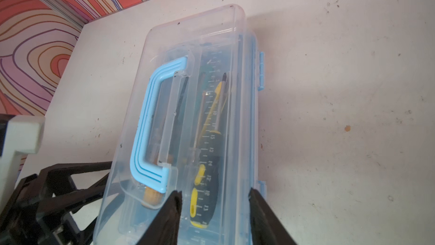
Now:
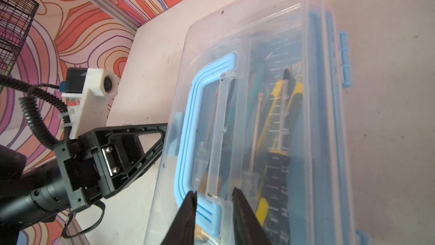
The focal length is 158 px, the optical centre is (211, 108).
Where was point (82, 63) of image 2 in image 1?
[5, 57]
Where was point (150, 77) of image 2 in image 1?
[101, 76]
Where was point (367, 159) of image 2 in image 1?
[281, 134]
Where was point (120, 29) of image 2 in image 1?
[61, 22]
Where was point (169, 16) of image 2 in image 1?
[123, 17]
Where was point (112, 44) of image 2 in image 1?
[49, 38]
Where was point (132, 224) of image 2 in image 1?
hidden
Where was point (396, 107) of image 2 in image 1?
[295, 99]
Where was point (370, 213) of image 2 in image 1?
[282, 169]
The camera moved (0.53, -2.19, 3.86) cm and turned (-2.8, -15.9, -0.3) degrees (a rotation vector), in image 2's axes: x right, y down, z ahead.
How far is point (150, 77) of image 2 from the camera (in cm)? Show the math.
Same point in image 1: (101, 76)
Lens distortion: small
With the camera's turn undone = (101, 76) rotated by (2.8, 15.9, 0.3) degrees = (156, 72)
Shift in x = 156 − 150 = 6 px, too small to triangulate
Estimated depth ≈ 49.4 cm
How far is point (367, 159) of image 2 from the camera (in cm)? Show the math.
Same point in image 1: (281, 134)
Lens distortion: small
With the camera's turn undone = (281, 134) rotated by (2.8, 15.9, 0.3) degrees = (342, 131)
Shift in y = 131 − 159 = -28 px
Pixels from centre = 131 − 108 = 23 px
Depth = (focal length × move down − pixels from centre × move ahead) ÷ shift = (158 × (-2.19) − 23 × 3.86) ÷ (-28) = (-346.02 − 88.78) ÷ (-28) = -434.8 ÷ (-28) = 15.5 cm
